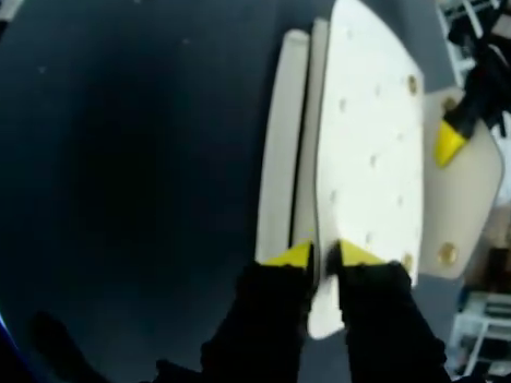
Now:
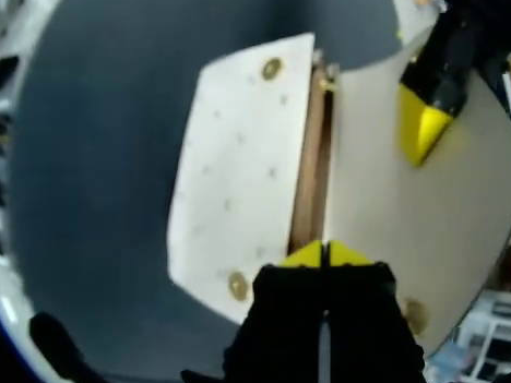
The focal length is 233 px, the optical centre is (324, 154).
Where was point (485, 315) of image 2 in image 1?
[476, 316]
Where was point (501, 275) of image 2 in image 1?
[487, 276]
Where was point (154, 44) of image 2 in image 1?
out of view
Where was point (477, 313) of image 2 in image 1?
[468, 314]
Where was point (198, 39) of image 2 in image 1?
out of view
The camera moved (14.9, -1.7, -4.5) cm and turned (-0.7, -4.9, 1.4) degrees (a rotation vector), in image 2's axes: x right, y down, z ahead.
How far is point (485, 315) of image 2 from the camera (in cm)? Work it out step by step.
Same point in image 1: (476, 316)
Lens distortion: too large to triangulate
Estimated depth ≈ 178.6 cm
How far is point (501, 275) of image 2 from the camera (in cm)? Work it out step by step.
Same point in image 1: (487, 276)
Lens distortion: too large to triangulate
Estimated depth ≈ 243.2 cm
